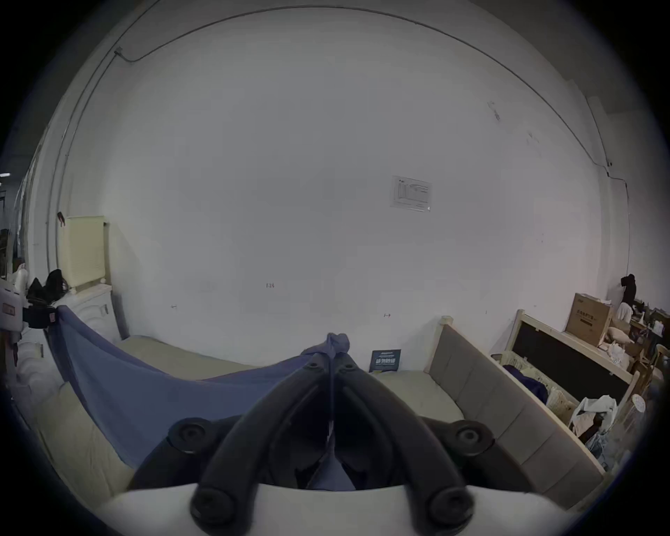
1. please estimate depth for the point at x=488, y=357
0.601m.
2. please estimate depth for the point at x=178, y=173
0.797m.
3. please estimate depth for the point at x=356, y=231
0.927m.
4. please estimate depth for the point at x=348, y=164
0.869m.
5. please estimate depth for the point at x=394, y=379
0.946m.
